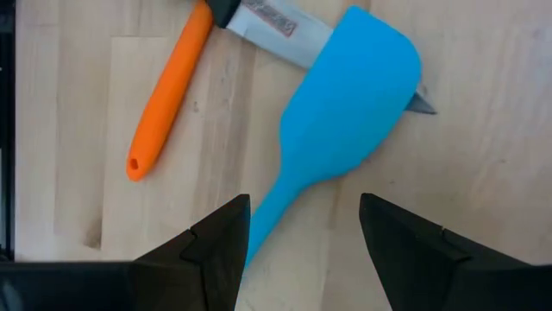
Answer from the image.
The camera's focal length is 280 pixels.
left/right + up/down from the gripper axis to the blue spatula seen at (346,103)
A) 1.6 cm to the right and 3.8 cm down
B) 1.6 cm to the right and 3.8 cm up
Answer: B
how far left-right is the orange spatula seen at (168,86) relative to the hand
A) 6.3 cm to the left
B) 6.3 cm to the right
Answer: A
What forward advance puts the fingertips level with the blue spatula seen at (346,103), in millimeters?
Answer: 11 mm
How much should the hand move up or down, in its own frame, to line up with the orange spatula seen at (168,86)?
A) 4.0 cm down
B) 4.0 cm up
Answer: B
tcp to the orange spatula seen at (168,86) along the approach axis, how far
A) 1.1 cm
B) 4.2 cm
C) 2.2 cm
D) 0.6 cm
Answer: B
